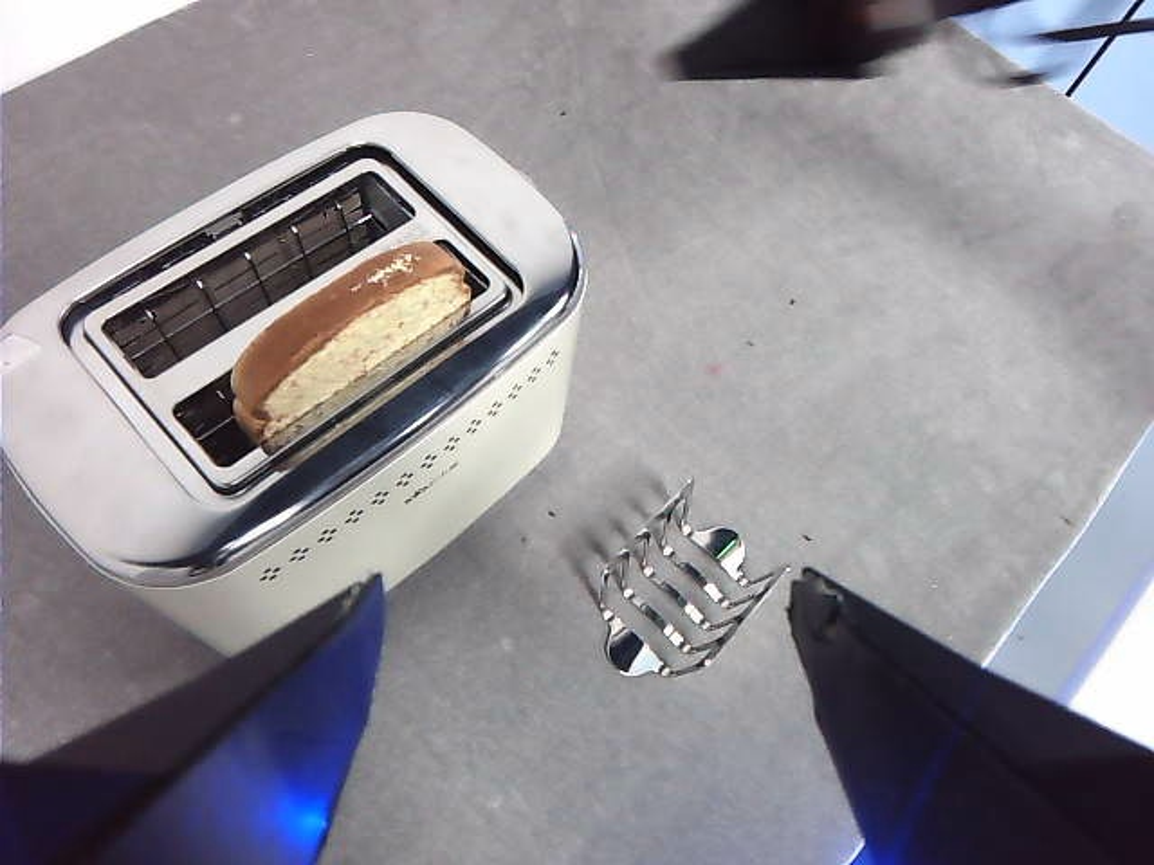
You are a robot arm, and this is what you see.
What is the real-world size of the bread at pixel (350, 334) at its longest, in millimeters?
Estimated 105 mm.
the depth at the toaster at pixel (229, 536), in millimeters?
316 mm, roughly.
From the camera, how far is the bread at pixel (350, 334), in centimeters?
It's roughly 30.9 cm from the lens.
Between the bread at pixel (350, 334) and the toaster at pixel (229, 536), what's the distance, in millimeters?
91 mm
